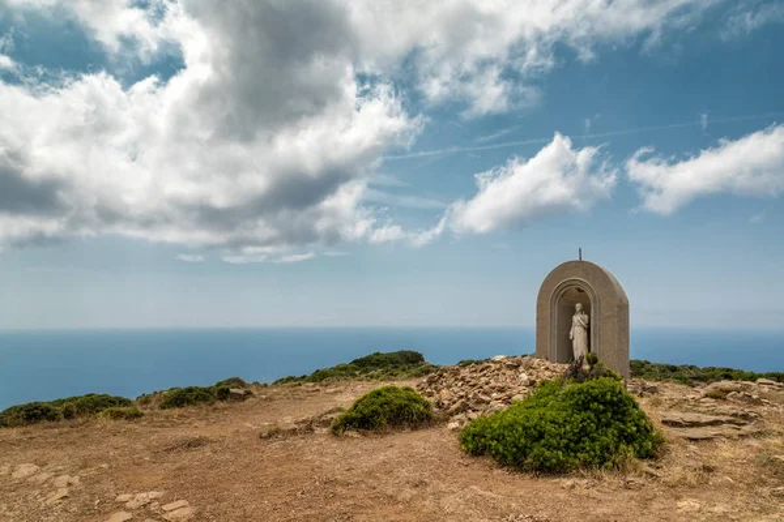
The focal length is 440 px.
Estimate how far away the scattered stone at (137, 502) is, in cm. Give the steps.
Opposite edges: (127, 508), (146, 494)
Real span ≈ 34.1 cm
Apparent span = √((146 − 127)² + (508 − 494)²) = 24 px
Depth = focal length × real span / apparent span = 440 × 34.1 / 24 = 625.2 cm
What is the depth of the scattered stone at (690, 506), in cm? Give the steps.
Opposite edges: (676, 505), (701, 505)
Real span ≈ 29.4 cm
Apparent span = 701 − 676 = 25 px
Depth = focal length × real span / apparent span = 440 × 29.4 / 25 = 517.4 cm
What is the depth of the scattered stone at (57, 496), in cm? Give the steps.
Opposite edges: (45, 501), (68, 490)
Real span ≈ 38.2 cm
Apparent span = √((68 − 45)² + (501 − 490)²) = 25 px
Depth = focal length × real span / apparent span = 440 × 38.2 / 25 = 672.3 cm
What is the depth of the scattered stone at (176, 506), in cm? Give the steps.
Opposite edges: (162, 509), (188, 502)
Real span ≈ 37.0 cm
Apparent span = √((188 − 162)² + (509 − 502)²) = 27 px
Depth = focal length × real span / apparent span = 440 × 37.0 / 27 = 603.0 cm
